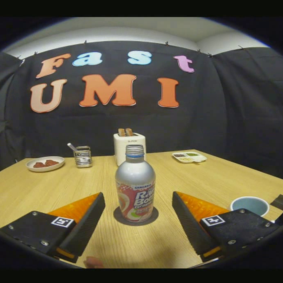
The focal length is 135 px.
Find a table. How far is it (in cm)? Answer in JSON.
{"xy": [32, 188], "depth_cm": 32.2}
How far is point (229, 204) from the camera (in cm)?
23.5
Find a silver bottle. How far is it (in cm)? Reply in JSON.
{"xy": [135, 184], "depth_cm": 18.4}
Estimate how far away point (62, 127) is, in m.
0.69
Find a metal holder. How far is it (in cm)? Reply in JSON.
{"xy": [82, 156], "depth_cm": 51.4}
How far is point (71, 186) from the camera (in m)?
0.36
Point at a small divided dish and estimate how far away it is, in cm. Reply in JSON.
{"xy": [189, 157], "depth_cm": 60.0}
